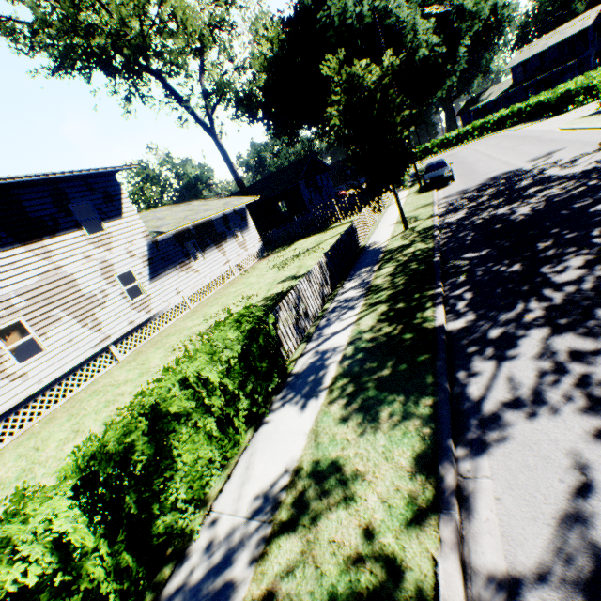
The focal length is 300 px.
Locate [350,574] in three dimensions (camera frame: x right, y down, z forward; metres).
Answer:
(0.50, 2.70, 2.96)

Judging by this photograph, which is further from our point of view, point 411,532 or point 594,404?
point 594,404

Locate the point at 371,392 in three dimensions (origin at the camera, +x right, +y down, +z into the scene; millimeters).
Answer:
(1215, 1585, 5148)

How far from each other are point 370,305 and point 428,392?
3836 millimetres

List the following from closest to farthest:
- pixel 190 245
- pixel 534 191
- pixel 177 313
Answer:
pixel 534 191 → pixel 177 313 → pixel 190 245

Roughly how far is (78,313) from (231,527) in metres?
12.6

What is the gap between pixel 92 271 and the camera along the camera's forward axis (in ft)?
44.8

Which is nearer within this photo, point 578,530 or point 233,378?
point 578,530

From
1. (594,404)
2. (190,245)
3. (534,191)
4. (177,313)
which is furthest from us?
(190,245)

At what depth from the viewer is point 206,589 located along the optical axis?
3.39 m

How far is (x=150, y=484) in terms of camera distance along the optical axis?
13.0 ft

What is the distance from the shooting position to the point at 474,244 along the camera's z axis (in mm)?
9445

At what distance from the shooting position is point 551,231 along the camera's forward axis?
318 inches

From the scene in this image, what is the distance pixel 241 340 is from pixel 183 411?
1.76 m

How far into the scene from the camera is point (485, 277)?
7.34 m

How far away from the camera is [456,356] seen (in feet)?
17.3

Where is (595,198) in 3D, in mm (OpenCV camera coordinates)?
(8653, -2985, 8805)

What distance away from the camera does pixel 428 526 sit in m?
3.06

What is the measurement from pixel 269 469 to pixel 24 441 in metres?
10.3

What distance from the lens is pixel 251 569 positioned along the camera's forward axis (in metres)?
3.38

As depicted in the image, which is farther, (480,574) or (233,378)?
(233,378)

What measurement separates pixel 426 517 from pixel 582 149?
19342 millimetres

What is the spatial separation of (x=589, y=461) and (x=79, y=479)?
589cm
